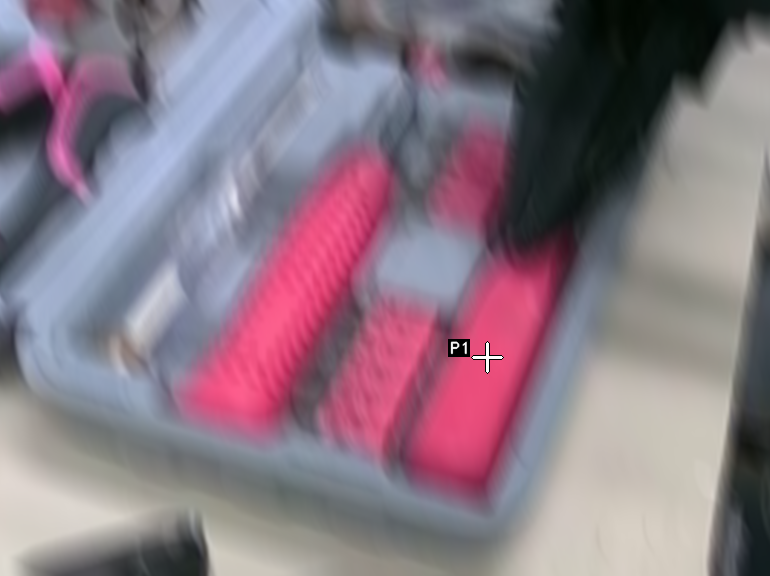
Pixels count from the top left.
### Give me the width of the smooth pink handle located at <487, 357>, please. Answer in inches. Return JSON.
{"result_in": 0.8}

